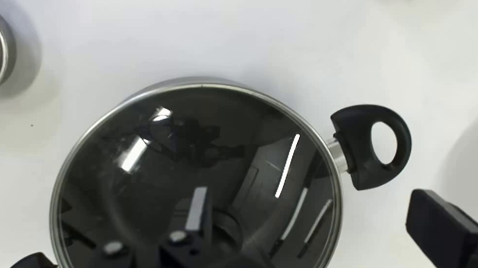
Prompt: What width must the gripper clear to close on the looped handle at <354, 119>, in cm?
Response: Somewhere near 5.6 cm.

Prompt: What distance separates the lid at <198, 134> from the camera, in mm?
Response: It's roughly 329 mm from the lens.

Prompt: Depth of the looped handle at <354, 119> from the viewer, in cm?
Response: I'd estimate 30.6 cm.

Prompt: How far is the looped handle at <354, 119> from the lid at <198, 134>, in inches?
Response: Approximately 5.5 in.

